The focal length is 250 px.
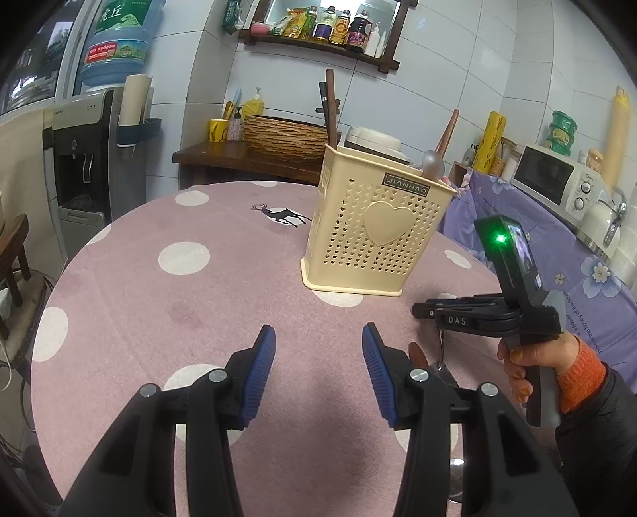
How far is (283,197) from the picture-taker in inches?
19.59

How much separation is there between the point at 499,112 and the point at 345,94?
950mm

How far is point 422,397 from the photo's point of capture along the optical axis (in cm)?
6.4

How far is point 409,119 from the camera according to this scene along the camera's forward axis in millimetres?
1026

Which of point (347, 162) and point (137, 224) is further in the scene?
point (137, 224)

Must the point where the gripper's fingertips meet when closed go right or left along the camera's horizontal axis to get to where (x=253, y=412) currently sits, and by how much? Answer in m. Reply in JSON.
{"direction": "left", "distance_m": 0.023}

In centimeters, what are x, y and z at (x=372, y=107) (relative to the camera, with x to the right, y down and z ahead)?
(26.4, -79.1, 99.7)

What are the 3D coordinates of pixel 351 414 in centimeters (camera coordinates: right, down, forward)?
(2.6, 11.6, 16.5)

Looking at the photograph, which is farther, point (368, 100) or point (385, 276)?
point (368, 100)

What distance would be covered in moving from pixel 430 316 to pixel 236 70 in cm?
128.7

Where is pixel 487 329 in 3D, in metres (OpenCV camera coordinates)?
(0.134, 0.050, 0.156)

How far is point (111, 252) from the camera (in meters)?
0.232

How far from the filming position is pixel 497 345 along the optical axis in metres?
0.268

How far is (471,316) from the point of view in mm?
170

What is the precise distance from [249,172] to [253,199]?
422 mm

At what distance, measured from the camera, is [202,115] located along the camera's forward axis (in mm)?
782

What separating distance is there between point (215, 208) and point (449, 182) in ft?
2.621

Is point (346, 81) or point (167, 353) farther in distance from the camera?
point (346, 81)

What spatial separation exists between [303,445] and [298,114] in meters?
1.235

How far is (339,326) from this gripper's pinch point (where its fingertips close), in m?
0.117

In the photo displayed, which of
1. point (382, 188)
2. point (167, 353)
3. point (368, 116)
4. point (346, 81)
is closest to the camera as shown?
point (167, 353)

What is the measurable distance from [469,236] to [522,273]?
0.909 metres

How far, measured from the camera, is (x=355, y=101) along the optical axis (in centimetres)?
97.9

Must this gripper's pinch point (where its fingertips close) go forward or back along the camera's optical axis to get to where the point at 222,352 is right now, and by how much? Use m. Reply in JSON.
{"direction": "forward", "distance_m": 0.053}

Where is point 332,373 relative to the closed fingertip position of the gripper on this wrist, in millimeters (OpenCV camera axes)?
(12, 56, 64)

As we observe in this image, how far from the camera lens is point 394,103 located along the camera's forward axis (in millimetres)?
981

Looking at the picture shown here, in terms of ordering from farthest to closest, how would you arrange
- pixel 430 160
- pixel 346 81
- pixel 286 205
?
pixel 346 81 → pixel 286 205 → pixel 430 160
